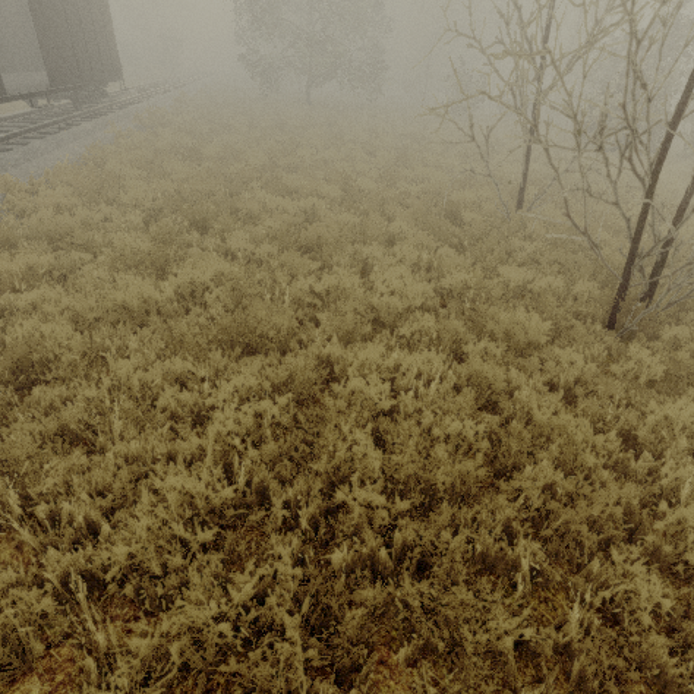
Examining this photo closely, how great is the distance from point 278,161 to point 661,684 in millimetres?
14038

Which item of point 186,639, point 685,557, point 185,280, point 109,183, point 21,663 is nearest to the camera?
point 186,639

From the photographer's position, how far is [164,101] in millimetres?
27020

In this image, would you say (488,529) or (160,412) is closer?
(488,529)

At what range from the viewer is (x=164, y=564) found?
133 inches

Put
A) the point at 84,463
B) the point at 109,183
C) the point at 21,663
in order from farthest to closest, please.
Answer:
the point at 109,183
the point at 84,463
the point at 21,663

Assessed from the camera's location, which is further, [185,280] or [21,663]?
[185,280]

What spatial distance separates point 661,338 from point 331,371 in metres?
4.53

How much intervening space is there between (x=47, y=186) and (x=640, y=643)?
1244cm

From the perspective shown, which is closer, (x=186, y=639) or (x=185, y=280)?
(x=186, y=639)

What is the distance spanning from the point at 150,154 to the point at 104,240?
23.8ft

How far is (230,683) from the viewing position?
292 cm

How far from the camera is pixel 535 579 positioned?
338 centimetres

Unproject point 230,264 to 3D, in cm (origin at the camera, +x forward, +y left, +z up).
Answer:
(751, 177, 129)

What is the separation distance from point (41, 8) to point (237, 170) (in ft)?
25.0

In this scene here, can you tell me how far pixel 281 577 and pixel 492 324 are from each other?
12.2 ft

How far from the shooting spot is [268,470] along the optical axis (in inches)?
160

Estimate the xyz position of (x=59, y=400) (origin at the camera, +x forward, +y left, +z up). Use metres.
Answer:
(4.64, 2.63, -0.49)

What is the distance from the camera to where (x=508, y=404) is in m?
4.64

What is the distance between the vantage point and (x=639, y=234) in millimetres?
5845

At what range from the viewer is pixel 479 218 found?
878 centimetres

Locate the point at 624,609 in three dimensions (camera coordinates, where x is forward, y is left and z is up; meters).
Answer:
(3.07, -1.91, -1.81)

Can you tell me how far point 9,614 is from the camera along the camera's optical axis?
2.72 m
